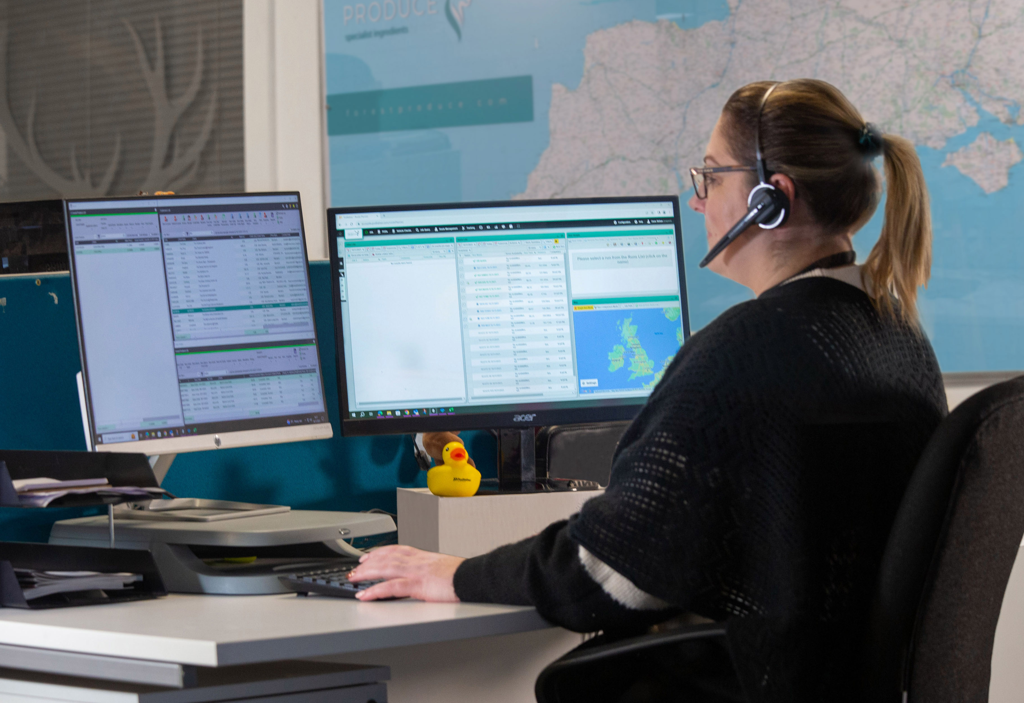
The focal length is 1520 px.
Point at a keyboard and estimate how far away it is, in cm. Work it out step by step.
Location: (326, 581)
Edge pixels: (277, 577), (382, 582)
Size in pixels = sqrt((382 - 277)^2 + (582 - 577)^2) = 105 px
Real size: about 12.5 cm
Depth = focal length * real size / size in pixels = 1520 * 12.5 / 105 = 181.0 cm
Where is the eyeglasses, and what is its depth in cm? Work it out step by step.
Location: (708, 170)
Edge pixels: (693, 183), (755, 166)
Size in pixels = sqrt((755 - 693)^2 + (183 - 166)^2) = 64 px
Real size: about 8.3 cm
Depth = focal length * real size / size in pixels = 1520 * 8.3 / 64 = 197.1 cm
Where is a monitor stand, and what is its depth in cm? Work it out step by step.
Location: (523, 468)
Edge pixels: (498, 456), (593, 489)
Size in pixels = sqrt((593 - 498)^2 + (489 - 456)^2) = 101 px
Real size: about 15.0 cm
Depth = focal length * real size / size in pixels = 1520 * 15.0 / 101 = 225.7 cm
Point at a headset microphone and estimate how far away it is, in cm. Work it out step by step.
Location: (757, 202)
Edge pixels: (706, 265), (777, 83)
Size in pixels = sqrt((777 - 706)^2 + (265 - 83)^2) = 195 px
Real size: about 23.9 cm
Depth = focal length * real size / size in pixels = 1520 * 23.9 / 195 = 186.3 cm
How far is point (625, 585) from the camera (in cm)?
166.6
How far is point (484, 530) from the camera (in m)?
2.11
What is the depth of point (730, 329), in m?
1.72
